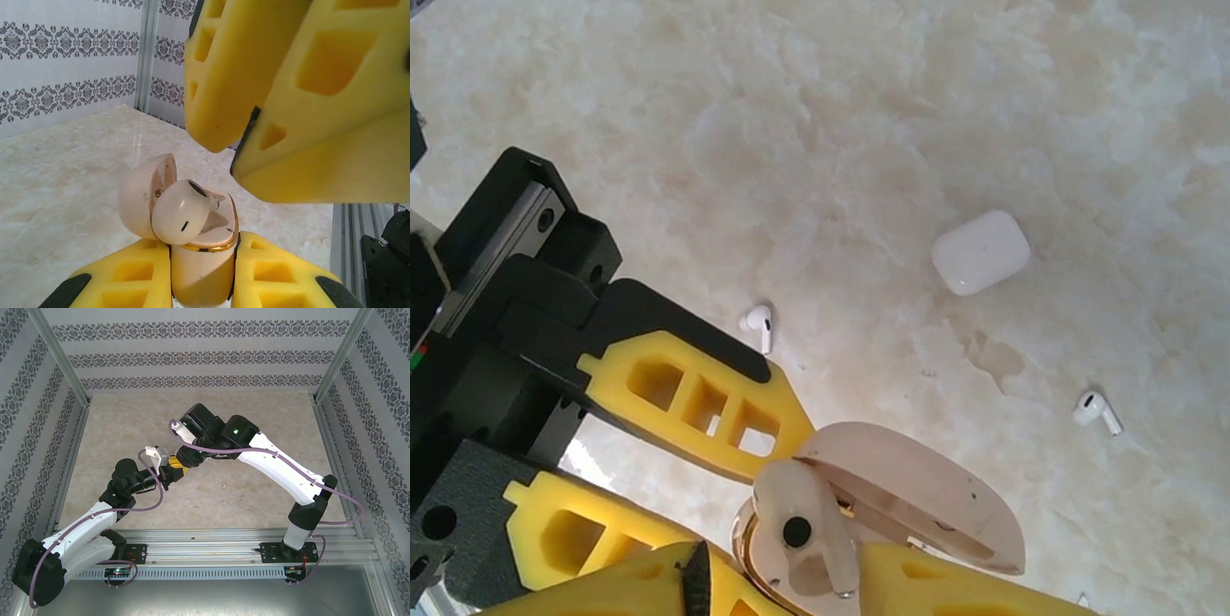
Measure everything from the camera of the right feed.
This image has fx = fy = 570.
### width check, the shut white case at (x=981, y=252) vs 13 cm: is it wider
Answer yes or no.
No.

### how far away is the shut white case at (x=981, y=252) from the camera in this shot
~36.9 cm.

